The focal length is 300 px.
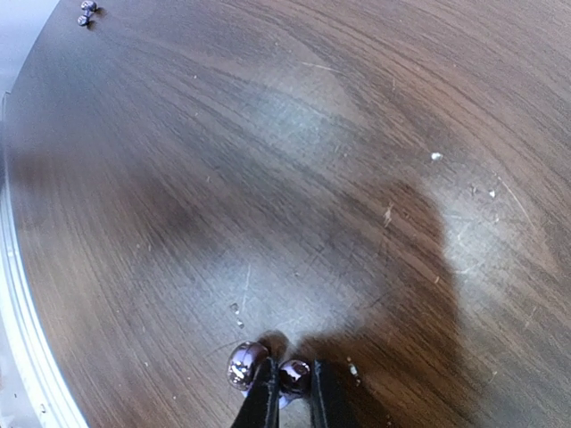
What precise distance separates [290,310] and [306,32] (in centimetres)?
11.2

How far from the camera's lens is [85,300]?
15.8cm

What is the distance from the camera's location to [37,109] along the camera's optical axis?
255 millimetres

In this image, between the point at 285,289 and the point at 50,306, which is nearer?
the point at 285,289

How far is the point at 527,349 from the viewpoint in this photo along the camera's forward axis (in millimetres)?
68

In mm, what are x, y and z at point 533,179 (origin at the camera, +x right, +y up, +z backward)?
(77, 10, -74)

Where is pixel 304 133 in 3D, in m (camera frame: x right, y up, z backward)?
(0.005, 0.029, -0.108)

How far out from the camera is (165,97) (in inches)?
5.68

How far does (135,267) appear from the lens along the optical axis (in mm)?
138

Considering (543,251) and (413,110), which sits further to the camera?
(413,110)

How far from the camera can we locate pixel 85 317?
0.16 m

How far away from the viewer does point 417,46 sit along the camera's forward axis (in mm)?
93

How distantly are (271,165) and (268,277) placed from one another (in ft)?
0.14

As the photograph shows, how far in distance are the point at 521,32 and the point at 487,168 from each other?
60mm

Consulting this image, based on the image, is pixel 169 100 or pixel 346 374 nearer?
pixel 346 374

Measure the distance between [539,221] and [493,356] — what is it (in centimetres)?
4.4

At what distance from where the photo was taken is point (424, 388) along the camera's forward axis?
0.263ft
